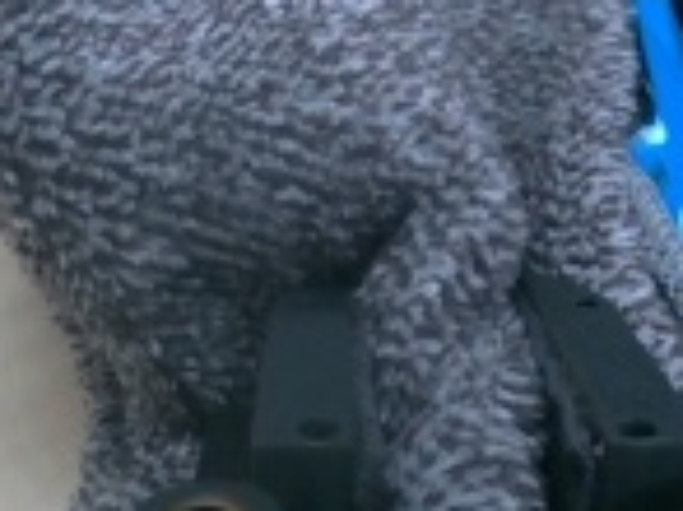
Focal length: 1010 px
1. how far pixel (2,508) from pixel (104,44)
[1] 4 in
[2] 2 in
2
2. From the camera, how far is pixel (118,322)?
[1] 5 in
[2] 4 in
2
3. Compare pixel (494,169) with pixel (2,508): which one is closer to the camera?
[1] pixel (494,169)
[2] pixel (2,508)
1
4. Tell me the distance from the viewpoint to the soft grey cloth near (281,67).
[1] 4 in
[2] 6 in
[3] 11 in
1
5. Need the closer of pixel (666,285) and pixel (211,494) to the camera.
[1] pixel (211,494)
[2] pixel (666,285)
1
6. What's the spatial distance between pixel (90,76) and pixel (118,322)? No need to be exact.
1 in
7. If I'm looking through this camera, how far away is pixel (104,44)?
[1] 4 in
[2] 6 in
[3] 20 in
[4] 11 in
1
